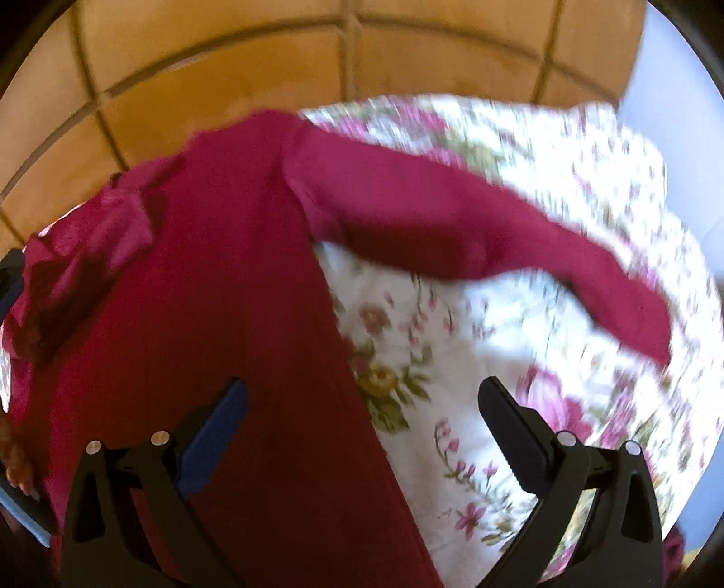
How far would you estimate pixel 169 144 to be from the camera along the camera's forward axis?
11.77 inches

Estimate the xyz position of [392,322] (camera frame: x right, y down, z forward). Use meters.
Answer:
(0.017, 0.010, 0.158)

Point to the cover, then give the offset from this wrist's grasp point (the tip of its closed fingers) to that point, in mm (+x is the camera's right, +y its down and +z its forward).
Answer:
[453,362], offset (49, -4, 18)

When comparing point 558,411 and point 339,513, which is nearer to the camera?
point 339,513

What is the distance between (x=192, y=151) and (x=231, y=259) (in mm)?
165

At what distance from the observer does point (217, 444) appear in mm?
78

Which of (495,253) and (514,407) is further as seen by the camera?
(495,253)

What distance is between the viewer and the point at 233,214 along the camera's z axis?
0.18 m

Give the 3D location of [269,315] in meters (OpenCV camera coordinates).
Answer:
(-0.050, 0.006, 0.147)

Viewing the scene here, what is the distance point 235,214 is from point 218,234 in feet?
0.07

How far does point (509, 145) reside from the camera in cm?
29.2

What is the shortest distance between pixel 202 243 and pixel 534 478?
8.43 inches

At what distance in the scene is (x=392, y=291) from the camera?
170 mm

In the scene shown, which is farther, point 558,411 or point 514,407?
point 558,411

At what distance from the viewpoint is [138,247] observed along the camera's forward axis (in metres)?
0.16

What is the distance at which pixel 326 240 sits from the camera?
187 mm

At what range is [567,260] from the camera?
0.16 metres

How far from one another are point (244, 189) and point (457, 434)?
0.22 metres
